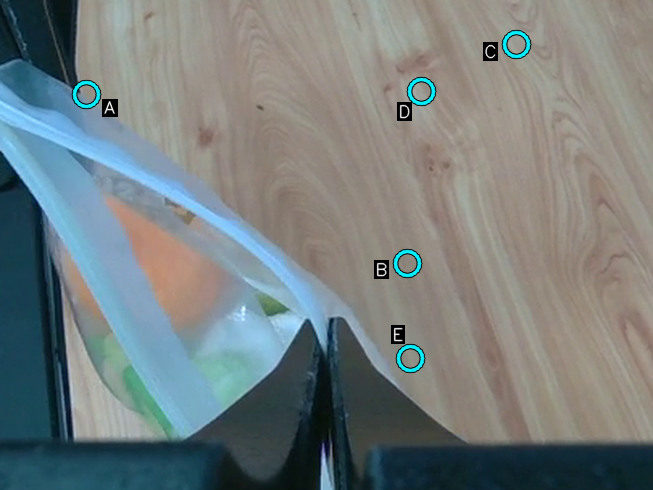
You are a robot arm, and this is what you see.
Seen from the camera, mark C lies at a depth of 0.483m.
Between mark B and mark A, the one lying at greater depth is mark A.
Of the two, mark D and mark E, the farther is mark D.
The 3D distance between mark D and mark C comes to 0.087m.
